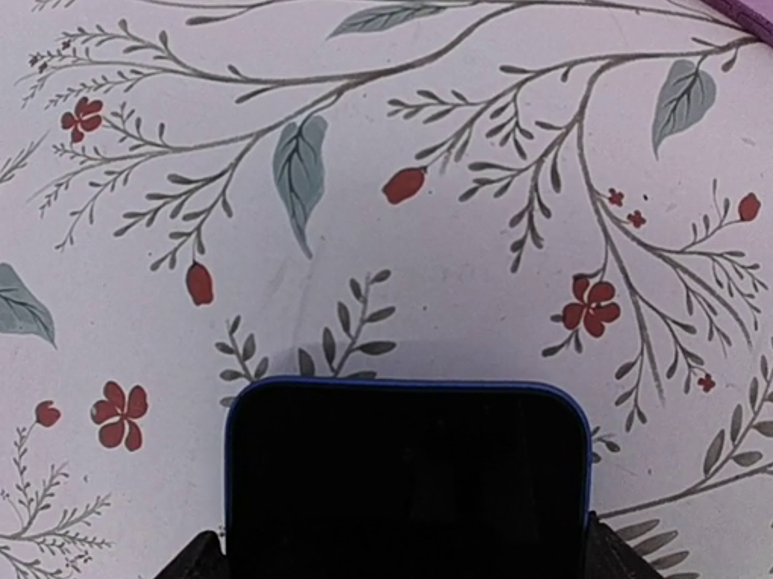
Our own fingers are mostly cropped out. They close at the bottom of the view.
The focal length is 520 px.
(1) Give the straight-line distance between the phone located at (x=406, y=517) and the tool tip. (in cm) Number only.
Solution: 1.0
